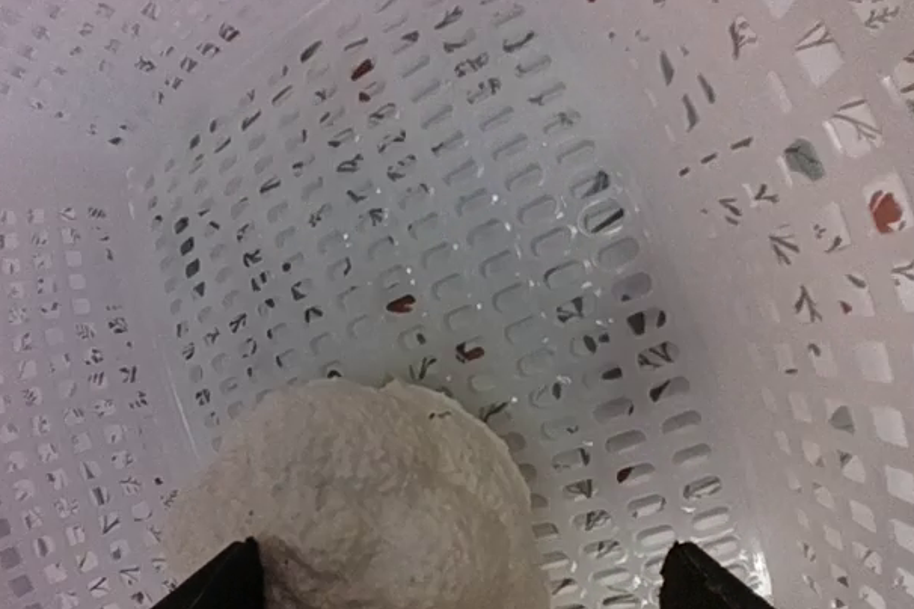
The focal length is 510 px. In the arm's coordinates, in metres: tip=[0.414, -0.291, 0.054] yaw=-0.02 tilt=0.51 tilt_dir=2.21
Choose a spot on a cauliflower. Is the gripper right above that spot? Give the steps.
Cauliflower: at (383, 541)
Going straight down, the gripper lands at: (477, 555)
Error right in the picture ~ -0.016 m
Error up in the picture ~ 0.006 m
Picture right, in the arm's axes = (cos(yaw), sin(yaw)) = (cos(-0.02), sin(-0.02)) = (1.000, -0.020)
Picture up, in the arm's axes = (-sin(yaw), cos(yaw)) = (0.020, 1.000)
Move = error right * picture right + error up * picture up = -0.016 * (1.000, -0.020) + 0.006 * (0.020, 1.000) = (-0.016, 0.006) m
Goal = tip + move = (0.414, -0.291) + (-0.016, 0.006) = (0.398, -0.285) m
Length of the move = sqrt((-0.016)**2 + 0.006**2) = 0.017 m
Lined up (within 0.02 m)? 0.017 < 0.02, so yes
